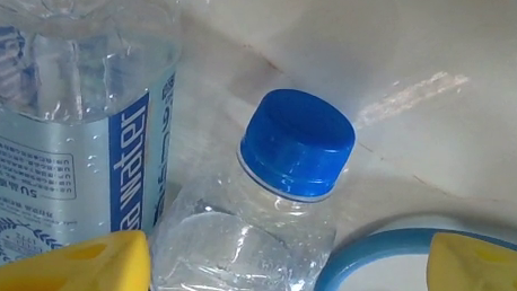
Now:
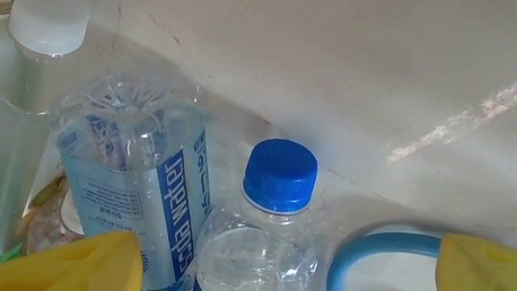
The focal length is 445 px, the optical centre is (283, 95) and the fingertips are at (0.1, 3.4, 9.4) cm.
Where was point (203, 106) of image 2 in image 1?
[174, 35]
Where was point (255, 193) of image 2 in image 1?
[262, 166]
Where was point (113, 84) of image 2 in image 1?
out of view
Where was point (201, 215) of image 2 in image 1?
[155, 196]
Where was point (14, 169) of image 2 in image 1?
out of view
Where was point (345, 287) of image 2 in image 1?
out of view
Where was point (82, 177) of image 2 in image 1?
out of view
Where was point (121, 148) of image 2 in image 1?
[48, 82]
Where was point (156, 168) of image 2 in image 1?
[107, 119]
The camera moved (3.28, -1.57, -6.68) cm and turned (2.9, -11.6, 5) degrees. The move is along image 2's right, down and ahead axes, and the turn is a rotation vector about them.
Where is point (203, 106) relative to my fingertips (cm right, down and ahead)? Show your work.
Same point in image 1: (174, 35)
Lens distortion: small
Corrected for the turn = (174, 35) rotated by (-2.9, 11.6, -5) degrees = (263, 65)
Shift in x = 263 - 203 = 60 px
Pixels from centre = 263 - 283 = -20 px
Depth = (focal length · move right - pixels from centre · move ahead) / shift = (445 · 3.28 - (-20) · (-6.68)) / 60 = (1459.6 - 133.6) / 60 = 1326 / 60 = 22.1 cm
Right of the camera = (x - centre x) · depth / focal length = (203 - 283) · 22.1 / 445 = -4.0 cm
Down from the camera = (y - centre y) · depth / focal length = (106 - 95) · 22.1 / 445 = 0.5 cm
From the fingertips = (right, down, depth) - fingertips = (-4.0, 0.5, 22.1) - (0.1, 3.4, 9.4) = (-4.1, -2.9, 12.7) cm
Between the fingers? no
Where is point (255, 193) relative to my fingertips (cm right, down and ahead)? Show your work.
Same point in image 1: (262, 166)
Lens distortion: small
Corrected for the turn = (262, 166) rotated by (-2.9, 11.6, -5) degrees = (360, 188)
Shift in x = 360 - 255 = 105 px
Pixels from centre = 360 - 283 = 77 px
Depth = (focal length · move right - pixels from centre · move ahead) / shift = (445 · 3.28 - 77 · (-6.68)) / 105 = (1459.6 - (-514.36)) / 105 = 1973.96 / 105 = 18.8 cm
Right of the camera = (x - centre x) · depth / focal length = (255 - 283) · 18.8 / 445 = -1.2 cm
Down from the camera = (y - centre y) · depth / focal length = (193 - 95) · 18.8 / 445 = 4.1 cm
From the fingertips = (right, down, depth) - fingertips = (-1.2, 4.1, 18.8) - (0.1, 3.4, 9.4) = (-1.3, 0.7, 9.4) cm
Between the fingers? no
